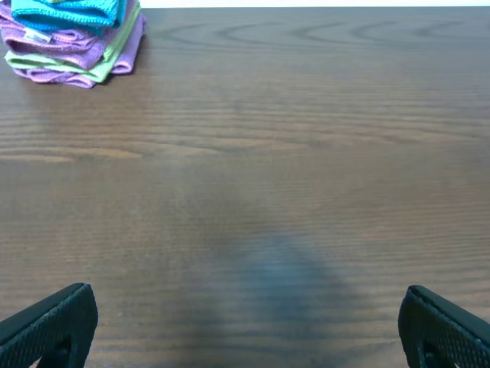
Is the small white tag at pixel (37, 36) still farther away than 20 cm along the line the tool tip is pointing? Yep
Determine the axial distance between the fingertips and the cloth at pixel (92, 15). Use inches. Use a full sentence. Along where the gripper points, the separation between its tips and the cloth at pixel (92, 15) is 11.3 in.
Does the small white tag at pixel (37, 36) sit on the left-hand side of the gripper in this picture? Yep
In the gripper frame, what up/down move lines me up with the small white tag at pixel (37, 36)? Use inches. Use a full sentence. The gripper's vertical error to the small white tag at pixel (37, 36), expressed in its own frame, is 2.4 in up.
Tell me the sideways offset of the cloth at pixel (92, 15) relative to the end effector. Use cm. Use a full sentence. The lateral move that lines the hand up with the cloth at pixel (92, 15) is 14.8 cm to the left.
